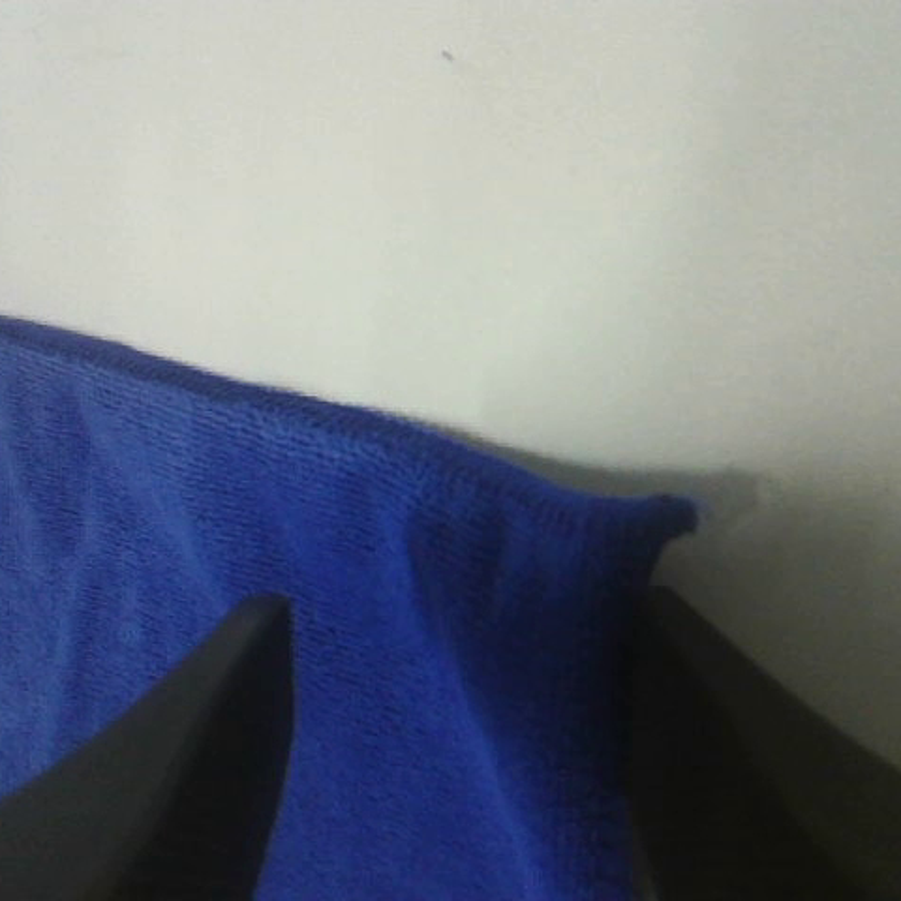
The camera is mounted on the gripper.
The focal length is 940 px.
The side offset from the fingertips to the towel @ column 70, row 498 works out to 80 millimeters to the left.
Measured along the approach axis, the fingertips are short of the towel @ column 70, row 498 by 83 millimeters.
